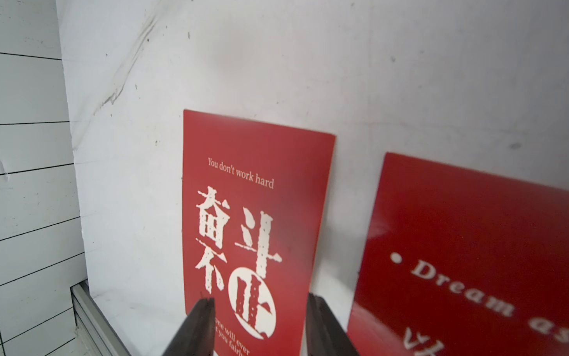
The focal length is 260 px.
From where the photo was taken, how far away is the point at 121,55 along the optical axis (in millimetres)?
184

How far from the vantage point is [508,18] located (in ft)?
0.222

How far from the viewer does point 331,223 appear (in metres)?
0.106

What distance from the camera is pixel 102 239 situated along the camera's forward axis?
0.275 meters

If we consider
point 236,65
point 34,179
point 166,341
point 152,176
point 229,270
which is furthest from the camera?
point 34,179

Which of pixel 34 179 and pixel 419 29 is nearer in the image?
pixel 419 29

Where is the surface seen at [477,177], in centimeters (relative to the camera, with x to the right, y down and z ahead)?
(5.2, 0.0, 7.7)

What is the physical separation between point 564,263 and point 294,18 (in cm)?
10.3

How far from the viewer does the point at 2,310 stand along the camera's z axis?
34.1 cm

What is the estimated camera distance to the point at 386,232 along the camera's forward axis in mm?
93

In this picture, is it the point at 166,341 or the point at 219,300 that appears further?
the point at 166,341

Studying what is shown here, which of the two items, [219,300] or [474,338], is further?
[219,300]

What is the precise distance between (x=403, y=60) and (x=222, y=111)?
0.083 metres

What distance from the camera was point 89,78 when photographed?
0.229 meters

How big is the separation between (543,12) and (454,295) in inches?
2.84

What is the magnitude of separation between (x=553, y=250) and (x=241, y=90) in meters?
0.113

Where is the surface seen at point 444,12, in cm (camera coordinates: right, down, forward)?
(4.4, -4.3, 7.4)

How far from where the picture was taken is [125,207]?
224mm

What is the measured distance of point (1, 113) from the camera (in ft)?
1.007

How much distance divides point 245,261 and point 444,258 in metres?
0.089

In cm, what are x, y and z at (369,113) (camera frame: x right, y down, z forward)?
(2.8, -2.0, 9.0)

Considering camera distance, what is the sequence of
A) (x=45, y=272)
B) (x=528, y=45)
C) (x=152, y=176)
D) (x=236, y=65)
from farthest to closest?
(x=45, y=272) → (x=152, y=176) → (x=236, y=65) → (x=528, y=45)

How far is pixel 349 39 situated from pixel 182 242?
5.89 inches
